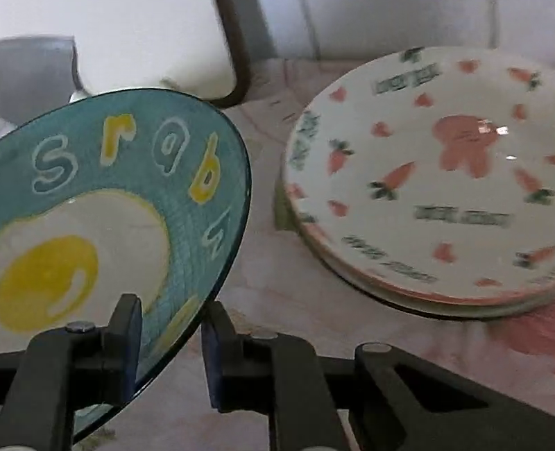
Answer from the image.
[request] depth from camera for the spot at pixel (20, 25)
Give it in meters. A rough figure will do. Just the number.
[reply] 0.41
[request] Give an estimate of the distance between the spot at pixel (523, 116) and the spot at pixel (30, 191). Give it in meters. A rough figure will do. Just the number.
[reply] 0.29
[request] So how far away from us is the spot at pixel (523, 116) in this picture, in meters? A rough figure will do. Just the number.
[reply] 0.30
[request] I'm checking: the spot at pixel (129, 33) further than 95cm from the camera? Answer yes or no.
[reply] No.
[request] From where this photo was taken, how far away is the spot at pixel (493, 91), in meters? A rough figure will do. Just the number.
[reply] 0.31
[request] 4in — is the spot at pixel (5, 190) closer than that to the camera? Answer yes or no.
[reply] No.
